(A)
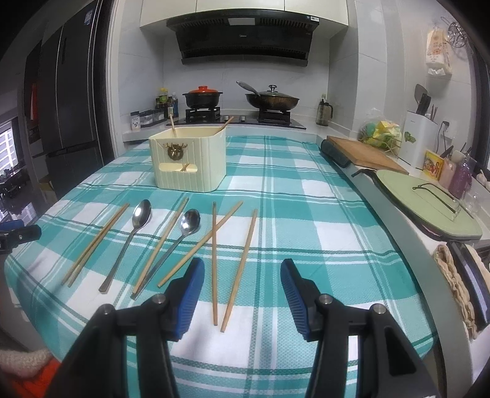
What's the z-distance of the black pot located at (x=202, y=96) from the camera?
96.3 centimetres

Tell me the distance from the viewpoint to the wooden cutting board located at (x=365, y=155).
48.5 centimetres

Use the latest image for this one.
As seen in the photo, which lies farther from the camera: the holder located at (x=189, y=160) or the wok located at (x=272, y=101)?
The wok

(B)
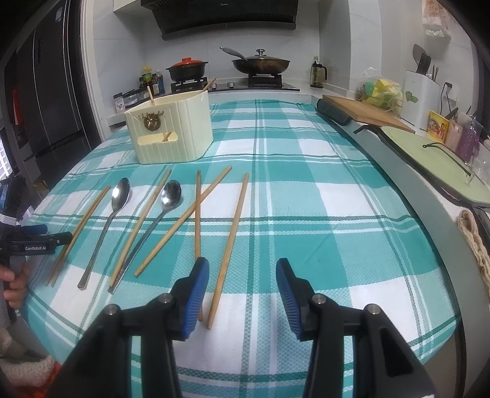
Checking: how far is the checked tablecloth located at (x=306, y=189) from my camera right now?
26.7 centimetres

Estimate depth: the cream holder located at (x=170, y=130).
30.9 centimetres

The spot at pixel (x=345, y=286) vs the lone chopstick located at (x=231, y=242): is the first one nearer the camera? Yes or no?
Yes

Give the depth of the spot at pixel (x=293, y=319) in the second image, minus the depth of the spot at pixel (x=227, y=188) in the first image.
-35.5 centimetres

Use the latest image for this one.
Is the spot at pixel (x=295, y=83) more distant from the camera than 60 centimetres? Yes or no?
Yes

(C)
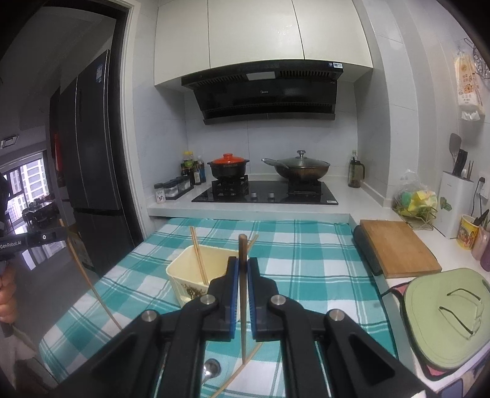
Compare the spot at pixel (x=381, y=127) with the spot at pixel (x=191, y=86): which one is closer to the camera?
The spot at pixel (x=381, y=127)

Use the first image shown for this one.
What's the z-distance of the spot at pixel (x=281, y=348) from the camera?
14.1 centimetres

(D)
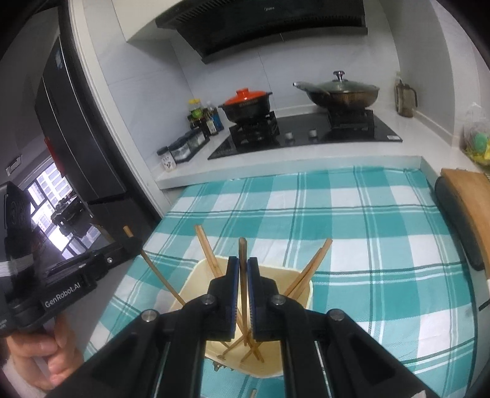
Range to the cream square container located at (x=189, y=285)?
22.8 centimetres

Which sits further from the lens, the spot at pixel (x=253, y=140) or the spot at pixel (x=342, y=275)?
The spot at pixel (x=253, y=140)

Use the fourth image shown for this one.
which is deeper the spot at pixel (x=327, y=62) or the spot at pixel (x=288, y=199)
The spot at pixel (x=327, y=62)

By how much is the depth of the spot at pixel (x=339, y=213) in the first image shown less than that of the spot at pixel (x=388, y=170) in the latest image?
8.3 centimetres

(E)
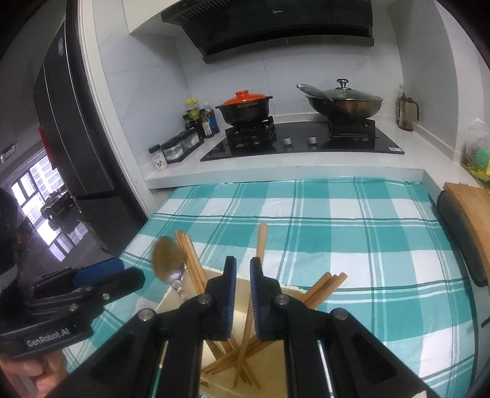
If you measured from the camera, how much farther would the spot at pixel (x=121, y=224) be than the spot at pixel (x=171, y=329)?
85.9 centimetres

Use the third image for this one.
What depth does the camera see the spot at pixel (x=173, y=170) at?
119.8 centimetres

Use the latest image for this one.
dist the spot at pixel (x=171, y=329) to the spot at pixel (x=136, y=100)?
87.1 centimetres

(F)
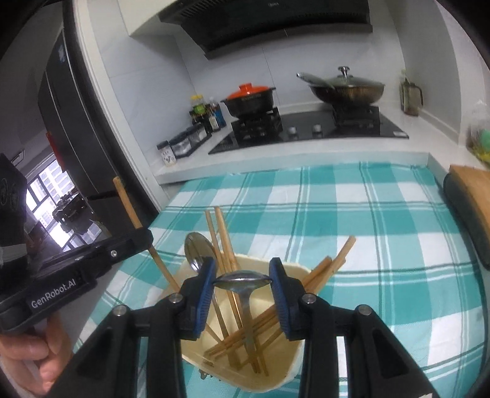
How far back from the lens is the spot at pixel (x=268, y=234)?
37.9 centimetres

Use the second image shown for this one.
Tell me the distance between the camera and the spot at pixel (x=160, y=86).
107.2 centimetres

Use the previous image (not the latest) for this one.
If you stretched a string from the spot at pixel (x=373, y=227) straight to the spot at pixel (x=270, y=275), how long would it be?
24.1 centimetres

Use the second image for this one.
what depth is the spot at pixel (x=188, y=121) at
30.3 centimetres

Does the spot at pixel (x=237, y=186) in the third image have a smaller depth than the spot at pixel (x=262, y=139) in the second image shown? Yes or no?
No

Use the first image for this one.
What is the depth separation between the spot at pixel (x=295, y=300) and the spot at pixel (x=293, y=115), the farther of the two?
119.9 centimetres

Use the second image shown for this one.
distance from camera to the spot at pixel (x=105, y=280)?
15.7 centimetres

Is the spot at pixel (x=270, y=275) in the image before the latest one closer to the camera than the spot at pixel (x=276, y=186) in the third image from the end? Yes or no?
Yes

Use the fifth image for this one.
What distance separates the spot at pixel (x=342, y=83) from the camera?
56.5 centimetres

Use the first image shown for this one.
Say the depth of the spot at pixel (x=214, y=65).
112.3 centimetres

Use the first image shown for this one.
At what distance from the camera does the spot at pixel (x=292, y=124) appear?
95.8 centimetres

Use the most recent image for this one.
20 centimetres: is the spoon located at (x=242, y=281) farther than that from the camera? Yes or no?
No

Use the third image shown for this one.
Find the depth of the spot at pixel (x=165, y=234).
76.4 centimetres

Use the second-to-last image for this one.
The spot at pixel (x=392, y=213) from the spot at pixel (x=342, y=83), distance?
52.9 centimetres

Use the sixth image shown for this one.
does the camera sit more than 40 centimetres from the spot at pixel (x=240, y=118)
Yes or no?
Yes

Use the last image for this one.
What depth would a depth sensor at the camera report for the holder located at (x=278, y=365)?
16.7 centimetres

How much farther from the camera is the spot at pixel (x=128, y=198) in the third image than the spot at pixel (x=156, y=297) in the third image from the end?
52.3 centimetres

